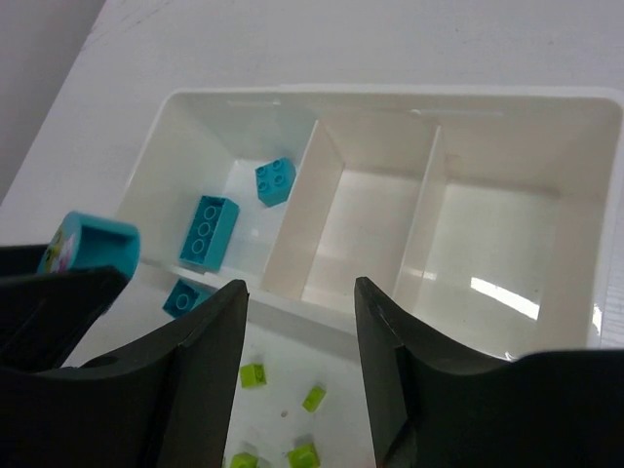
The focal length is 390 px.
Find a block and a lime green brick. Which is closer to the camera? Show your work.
Block: pixel (205, 248), depth ≈ 33.6 cm
Lime green brick: pixel (315, 397), depth ≈ 26.8 cm
Depths: 26.8 < 33.6
Answer: lime green brick
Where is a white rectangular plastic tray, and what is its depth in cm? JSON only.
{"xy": [471, 199], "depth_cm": 27.2}
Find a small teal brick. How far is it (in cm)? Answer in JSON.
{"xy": [187, 296], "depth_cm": 32.8}
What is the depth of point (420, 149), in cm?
26.1
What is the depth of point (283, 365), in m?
0.294
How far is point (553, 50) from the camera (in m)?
0.286
